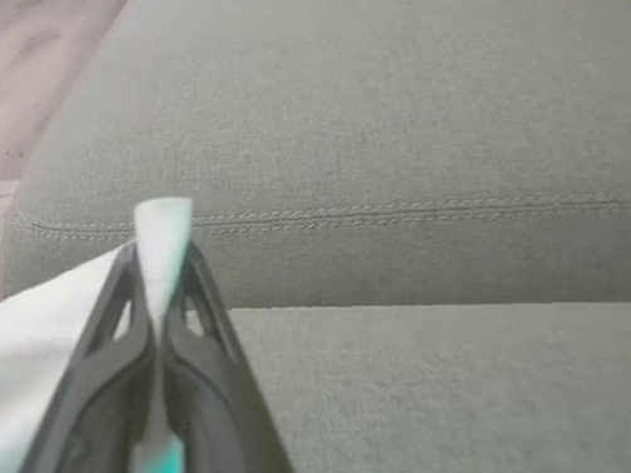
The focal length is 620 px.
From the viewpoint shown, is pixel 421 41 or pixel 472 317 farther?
pixel 421 41

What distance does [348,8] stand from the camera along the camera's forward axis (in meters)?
0.551

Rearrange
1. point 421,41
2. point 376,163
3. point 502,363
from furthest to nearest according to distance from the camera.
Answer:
point 421,41 → point 376,163 → point 502,363

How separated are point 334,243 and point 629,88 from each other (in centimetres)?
20.6

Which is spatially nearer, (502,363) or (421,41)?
(502,363)

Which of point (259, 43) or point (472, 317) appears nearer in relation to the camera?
point (472, 317)

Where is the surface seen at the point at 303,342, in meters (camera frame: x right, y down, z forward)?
(-0.005, 0.041, 0.249)

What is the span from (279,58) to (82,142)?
16.7 centimetres

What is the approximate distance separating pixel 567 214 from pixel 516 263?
3.7 centimetres

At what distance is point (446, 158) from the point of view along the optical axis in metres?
0.394

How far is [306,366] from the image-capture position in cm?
23.7

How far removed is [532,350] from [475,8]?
0.364m

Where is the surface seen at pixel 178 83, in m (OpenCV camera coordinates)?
(-0.107, -0.122, 0.480)

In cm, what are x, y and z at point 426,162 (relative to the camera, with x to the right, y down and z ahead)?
(6.3, -4.5, 39.3)

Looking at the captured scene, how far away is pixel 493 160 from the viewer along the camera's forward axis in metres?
0.393

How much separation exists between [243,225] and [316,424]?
189 mm

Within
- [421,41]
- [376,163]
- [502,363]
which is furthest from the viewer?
[421,41]

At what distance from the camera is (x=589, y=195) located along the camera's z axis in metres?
0.384

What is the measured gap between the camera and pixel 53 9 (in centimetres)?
193.1

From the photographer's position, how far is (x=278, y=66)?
18.74 inches

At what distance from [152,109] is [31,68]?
1.287 metres

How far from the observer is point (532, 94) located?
1.403 feet

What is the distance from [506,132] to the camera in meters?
0.406
